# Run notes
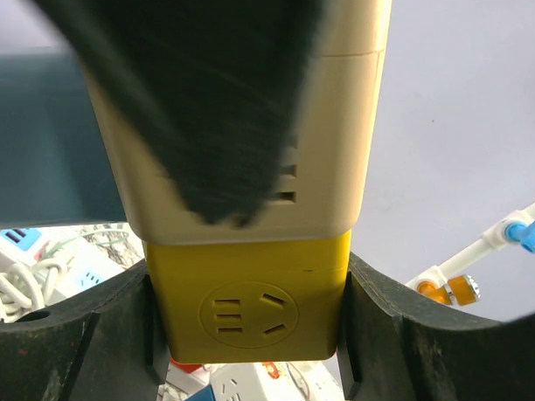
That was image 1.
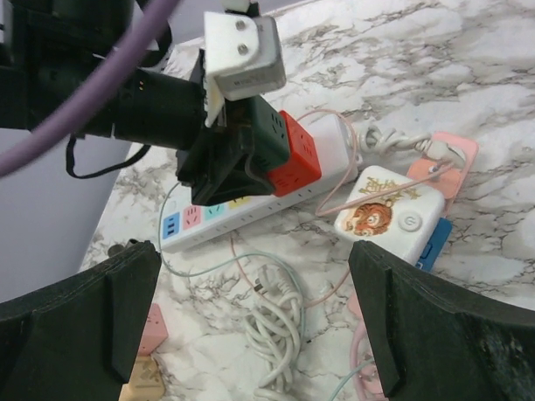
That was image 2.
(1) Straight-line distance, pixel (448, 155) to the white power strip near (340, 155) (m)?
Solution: 0.102 m
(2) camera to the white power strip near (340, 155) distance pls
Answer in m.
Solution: 0.361 m
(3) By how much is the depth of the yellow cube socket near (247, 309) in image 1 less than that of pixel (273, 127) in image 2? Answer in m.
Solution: 0.196 m
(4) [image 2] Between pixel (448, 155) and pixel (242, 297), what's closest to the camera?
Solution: pixel (448, 155)
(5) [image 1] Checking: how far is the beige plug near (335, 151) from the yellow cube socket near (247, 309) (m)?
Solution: 0.054 m
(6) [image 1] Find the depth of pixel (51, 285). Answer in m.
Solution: 0.293 m
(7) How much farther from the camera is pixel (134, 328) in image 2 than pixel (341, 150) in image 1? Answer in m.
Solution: 0.052 m
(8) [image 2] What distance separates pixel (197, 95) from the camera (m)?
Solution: 0.261 m
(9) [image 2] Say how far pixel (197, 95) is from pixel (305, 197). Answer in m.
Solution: 0.185 m
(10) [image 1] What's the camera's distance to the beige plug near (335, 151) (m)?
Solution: 0.071 m
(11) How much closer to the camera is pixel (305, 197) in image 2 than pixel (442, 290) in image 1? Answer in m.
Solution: 0.073 m
